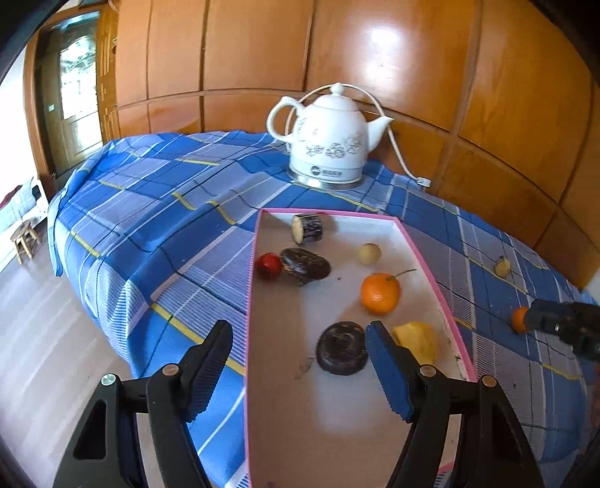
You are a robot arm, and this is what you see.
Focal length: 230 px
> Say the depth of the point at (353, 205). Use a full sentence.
From the lens, the point at (353, 205) is about 0.370m away.
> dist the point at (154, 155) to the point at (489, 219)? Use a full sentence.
distance from the point at (154, 155) to the point at (489, 219) is roughly 0.951m
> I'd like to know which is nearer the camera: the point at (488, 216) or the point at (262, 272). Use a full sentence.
The nearer to the camera, of the point at (488, 216) and the point at (262, 272), is the point at (262, 272).
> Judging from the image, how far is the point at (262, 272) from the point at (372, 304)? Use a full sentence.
As the crow flies, the point at (262, 272) to the point at (372, 304) is 0.110m.
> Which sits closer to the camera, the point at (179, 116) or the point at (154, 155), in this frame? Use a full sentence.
Comparing the point at (179, 116) and the point at (154, 155), the smaller distance from the camera belongs to the point at (154, 155).
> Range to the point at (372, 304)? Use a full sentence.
In camera coordinates, the point at (372, 304) has a depth of 0.205m.
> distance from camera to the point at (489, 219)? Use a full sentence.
The point at (489, 219) has a depth from the camera of 0.450m.
